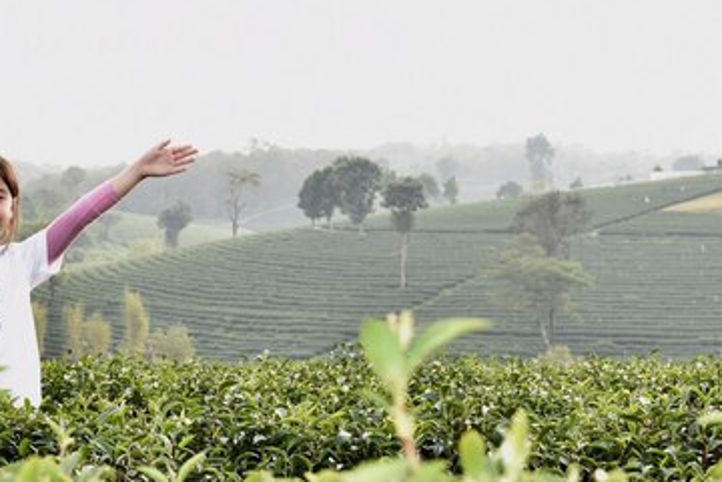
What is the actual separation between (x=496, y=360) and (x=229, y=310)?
229 feet

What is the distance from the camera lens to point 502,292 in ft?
251

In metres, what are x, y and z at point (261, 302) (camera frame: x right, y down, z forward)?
(-6.65, 4.10, 77.58)

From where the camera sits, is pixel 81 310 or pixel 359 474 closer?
pixel 359 474

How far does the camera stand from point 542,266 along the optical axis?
75.6 metres

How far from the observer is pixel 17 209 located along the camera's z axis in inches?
175

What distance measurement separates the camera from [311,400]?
4.69 metres

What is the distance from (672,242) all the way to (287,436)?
77750mm

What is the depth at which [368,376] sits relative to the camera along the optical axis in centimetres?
580

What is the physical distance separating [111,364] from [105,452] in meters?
2.76

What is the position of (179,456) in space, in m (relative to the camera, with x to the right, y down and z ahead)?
(-0.58, 0.69, 3.69)

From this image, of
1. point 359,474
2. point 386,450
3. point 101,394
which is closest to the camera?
point 359,474

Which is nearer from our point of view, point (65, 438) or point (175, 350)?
point (65, 438)

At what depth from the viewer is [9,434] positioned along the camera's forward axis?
3569mm

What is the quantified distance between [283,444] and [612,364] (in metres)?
3.88

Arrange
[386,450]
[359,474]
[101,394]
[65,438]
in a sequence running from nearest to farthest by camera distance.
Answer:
[359,474] < [65,438] < [386,450] < [101,394]

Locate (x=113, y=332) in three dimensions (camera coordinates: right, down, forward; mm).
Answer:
(-16006, 5921, 74337)

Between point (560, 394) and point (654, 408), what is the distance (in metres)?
0.83

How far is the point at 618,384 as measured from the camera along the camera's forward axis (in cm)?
589

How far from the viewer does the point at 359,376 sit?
5837 millimetres

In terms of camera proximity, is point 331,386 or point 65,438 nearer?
point 65,438

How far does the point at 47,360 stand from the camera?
625cm

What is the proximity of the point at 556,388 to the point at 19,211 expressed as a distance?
2655 millimetres
